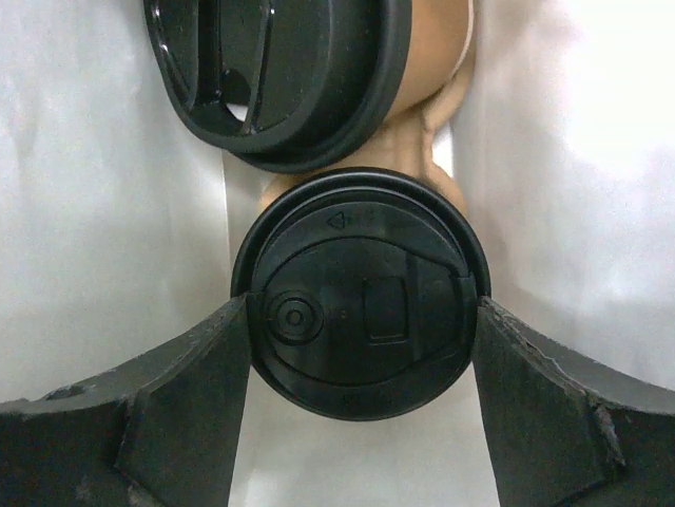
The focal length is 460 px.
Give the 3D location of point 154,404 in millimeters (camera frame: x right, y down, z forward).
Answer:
(-31, 26, 80)

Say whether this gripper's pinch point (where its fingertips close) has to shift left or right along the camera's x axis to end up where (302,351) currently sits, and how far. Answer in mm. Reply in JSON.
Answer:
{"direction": "left", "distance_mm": 20}

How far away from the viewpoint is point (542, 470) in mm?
86

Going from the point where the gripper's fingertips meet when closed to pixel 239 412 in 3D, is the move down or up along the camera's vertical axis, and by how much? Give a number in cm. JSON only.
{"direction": "down", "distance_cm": 2.7}

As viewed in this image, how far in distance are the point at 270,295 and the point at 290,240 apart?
0.018 m

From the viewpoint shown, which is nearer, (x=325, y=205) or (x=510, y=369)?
(x=510, y=369)

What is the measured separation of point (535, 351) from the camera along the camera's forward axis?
9.5 cm

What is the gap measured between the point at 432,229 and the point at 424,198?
11 mm

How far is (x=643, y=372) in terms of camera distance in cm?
18.2

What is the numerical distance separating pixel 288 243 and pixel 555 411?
0.088 metres

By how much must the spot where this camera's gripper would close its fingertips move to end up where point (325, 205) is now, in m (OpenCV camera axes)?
(-0.012, -0.032, -0.009)

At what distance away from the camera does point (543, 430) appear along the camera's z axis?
0.278 ft

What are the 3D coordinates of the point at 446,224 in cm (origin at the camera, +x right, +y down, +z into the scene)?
(3.5, -0.9, 14.3)

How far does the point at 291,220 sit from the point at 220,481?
74 millimetres

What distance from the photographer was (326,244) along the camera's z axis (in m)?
0.140

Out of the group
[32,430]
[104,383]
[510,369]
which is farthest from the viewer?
[510,369]

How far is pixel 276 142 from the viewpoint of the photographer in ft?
0.486

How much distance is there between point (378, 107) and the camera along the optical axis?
14.1cm

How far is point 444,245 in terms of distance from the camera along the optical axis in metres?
0.138

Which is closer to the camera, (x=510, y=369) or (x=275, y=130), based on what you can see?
(x=510, y=369)

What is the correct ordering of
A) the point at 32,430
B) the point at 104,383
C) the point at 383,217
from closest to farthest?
1. the point at 32,430
2. the point at 104,383
3. the point at 383,217

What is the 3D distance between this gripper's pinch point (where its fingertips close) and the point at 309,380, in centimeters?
3.0

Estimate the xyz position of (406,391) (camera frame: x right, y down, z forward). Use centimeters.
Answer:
(2.3, 4.5, 14.8)

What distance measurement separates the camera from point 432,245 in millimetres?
138

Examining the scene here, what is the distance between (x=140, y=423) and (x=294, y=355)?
0.074 metres

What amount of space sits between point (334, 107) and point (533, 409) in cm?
10.0

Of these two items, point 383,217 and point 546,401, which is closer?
point 546,401
